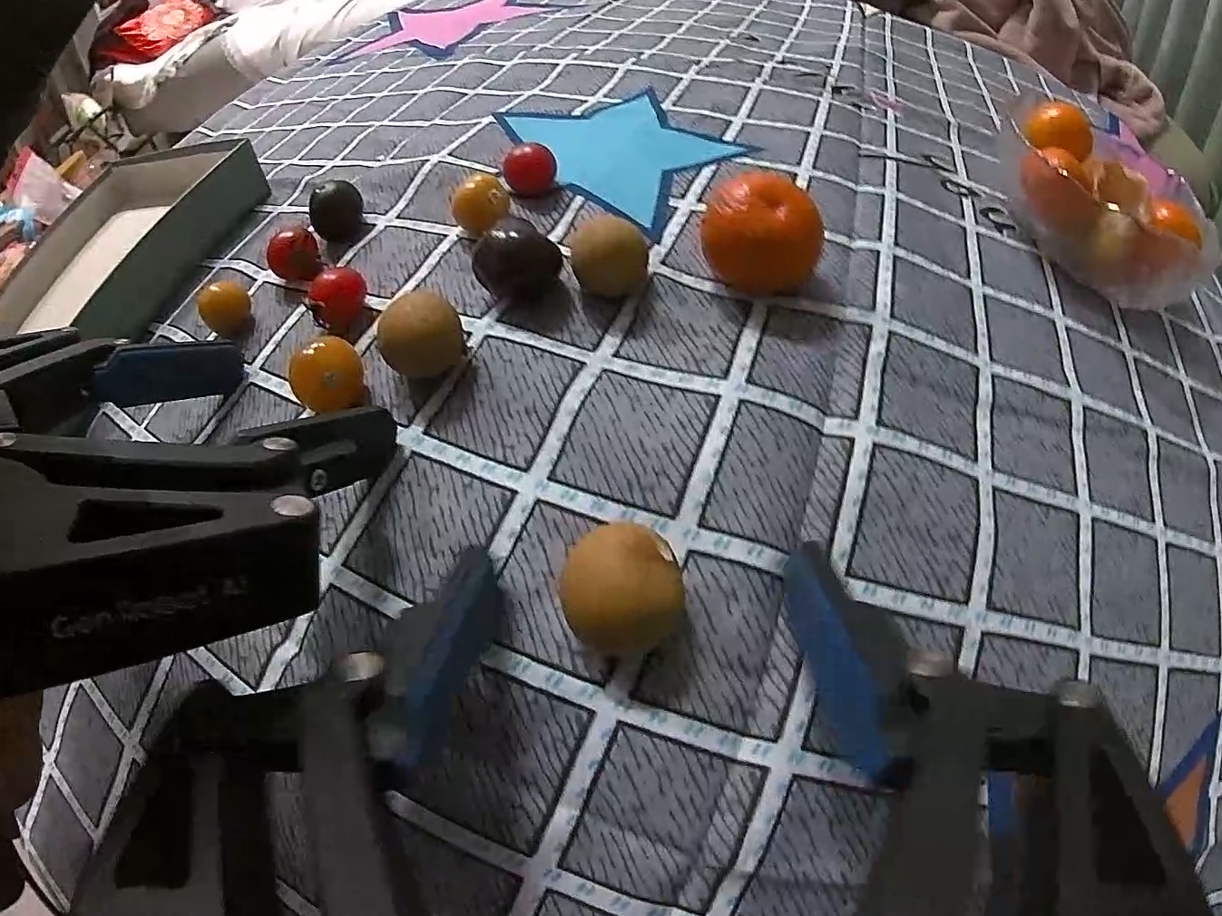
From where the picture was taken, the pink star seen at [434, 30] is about 38.4cm away.
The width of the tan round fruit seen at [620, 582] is 2.4cm.
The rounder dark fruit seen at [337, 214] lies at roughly 19.2cm from the camera.
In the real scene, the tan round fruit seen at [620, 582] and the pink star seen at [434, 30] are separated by 49.9cm, point to point.
